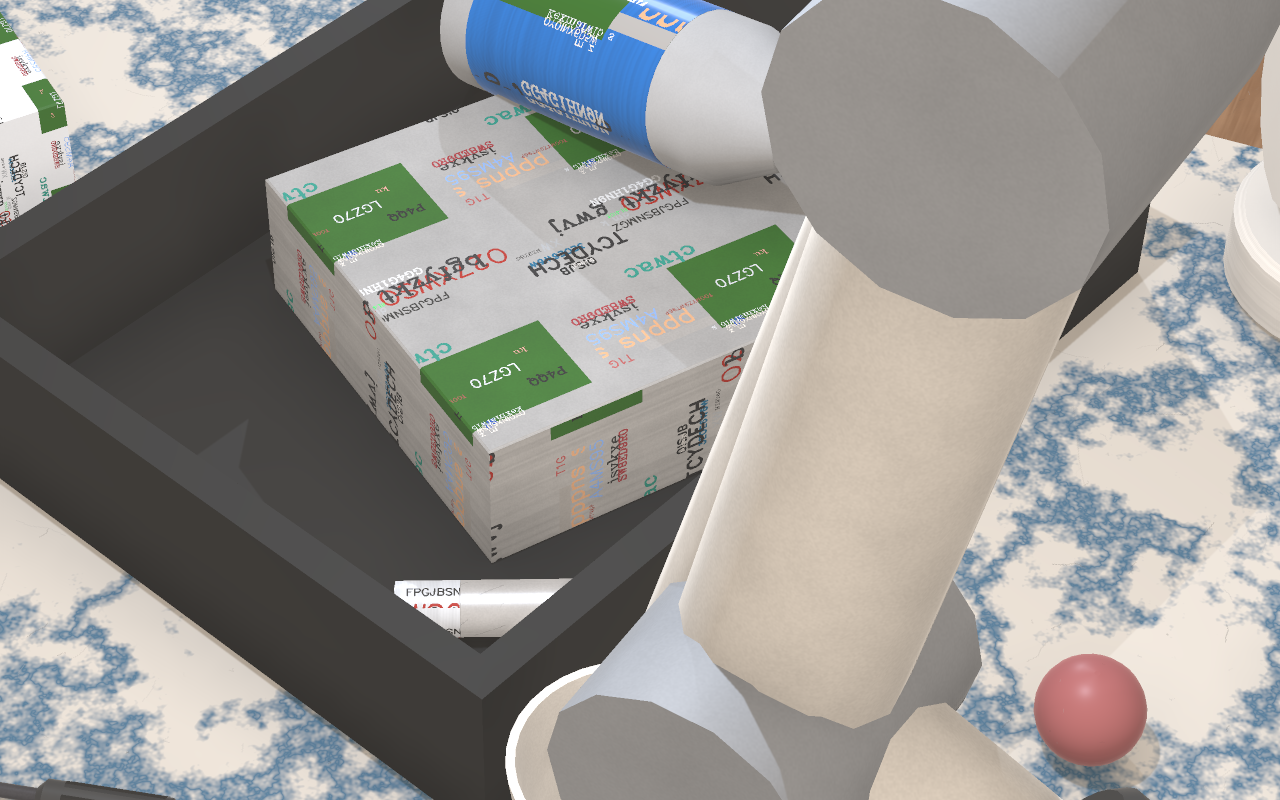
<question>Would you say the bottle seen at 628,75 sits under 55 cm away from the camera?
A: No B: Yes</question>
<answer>A</answer>
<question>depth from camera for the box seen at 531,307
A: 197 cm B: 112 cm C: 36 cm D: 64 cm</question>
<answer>B</answer>
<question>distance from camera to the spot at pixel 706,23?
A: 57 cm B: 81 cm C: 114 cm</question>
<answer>C</answer>
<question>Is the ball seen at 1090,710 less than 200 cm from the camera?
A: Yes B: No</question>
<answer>A</answer>
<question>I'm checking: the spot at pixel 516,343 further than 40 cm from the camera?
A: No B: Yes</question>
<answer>B</answer>
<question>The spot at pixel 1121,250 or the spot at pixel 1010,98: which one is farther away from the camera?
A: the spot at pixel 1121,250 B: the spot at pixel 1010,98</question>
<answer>A</answer>
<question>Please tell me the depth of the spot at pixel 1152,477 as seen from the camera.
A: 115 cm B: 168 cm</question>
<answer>A</answer>
